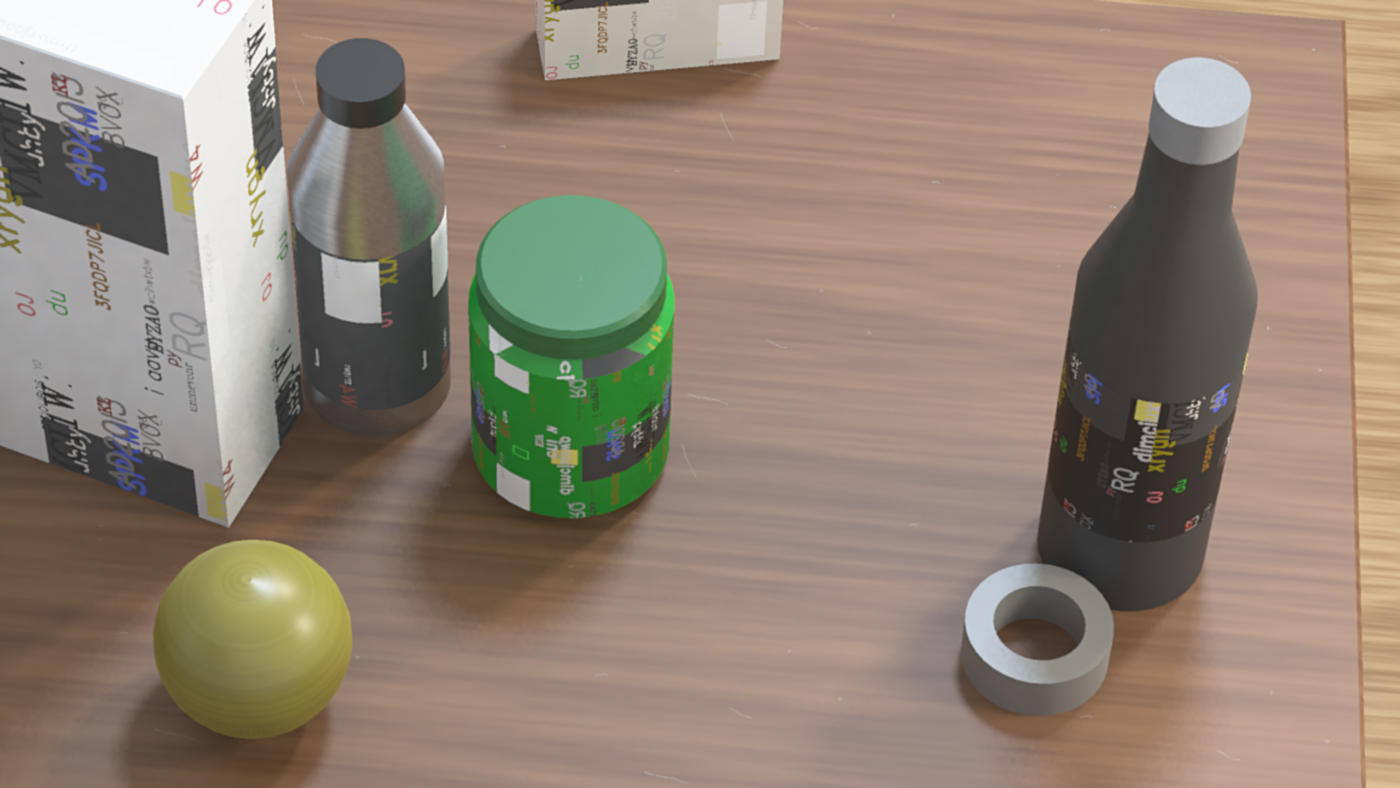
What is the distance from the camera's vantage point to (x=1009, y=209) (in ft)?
4.930

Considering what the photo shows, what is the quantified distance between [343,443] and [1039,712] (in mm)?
271

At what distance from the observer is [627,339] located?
52.48 inches

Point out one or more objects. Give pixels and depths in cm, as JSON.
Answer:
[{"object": "ball", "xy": [252, 639], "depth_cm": 128.9}, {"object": "bottle", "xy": [369, 248], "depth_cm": 134.4}]

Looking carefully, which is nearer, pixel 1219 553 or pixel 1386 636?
pixel 1219 553

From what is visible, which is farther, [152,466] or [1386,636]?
[1386,636]

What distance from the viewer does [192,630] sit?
4.244 ft

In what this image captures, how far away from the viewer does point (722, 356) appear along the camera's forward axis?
1.452m

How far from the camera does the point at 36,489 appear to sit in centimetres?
140.3

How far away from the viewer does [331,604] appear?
51.51 inches

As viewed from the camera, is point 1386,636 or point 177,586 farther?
point 1386,636

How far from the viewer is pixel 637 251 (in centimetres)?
134.6

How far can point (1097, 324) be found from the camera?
1.282 m

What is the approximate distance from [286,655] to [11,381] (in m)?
0.165

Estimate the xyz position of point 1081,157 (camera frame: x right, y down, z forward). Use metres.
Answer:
(0.148, -0.092, 1.521)

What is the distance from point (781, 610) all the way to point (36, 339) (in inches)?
10.84

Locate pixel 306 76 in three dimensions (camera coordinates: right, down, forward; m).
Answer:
(-0.154, -0.124, 1.537)

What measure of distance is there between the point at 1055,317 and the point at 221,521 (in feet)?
1.052
